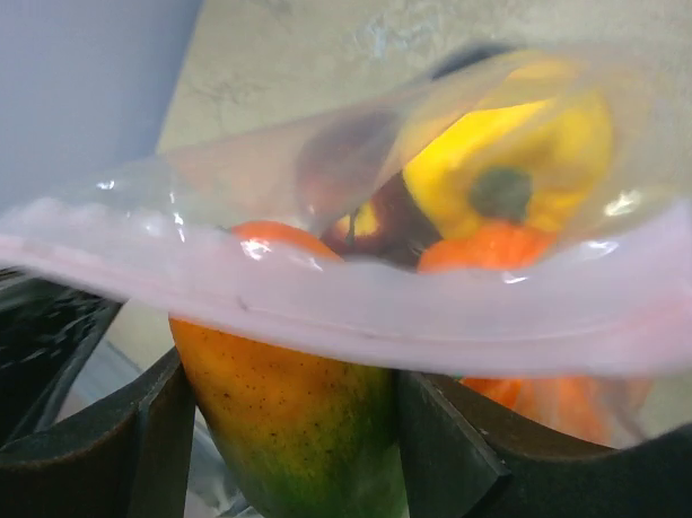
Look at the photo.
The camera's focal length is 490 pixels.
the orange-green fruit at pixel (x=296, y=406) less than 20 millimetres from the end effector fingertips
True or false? false
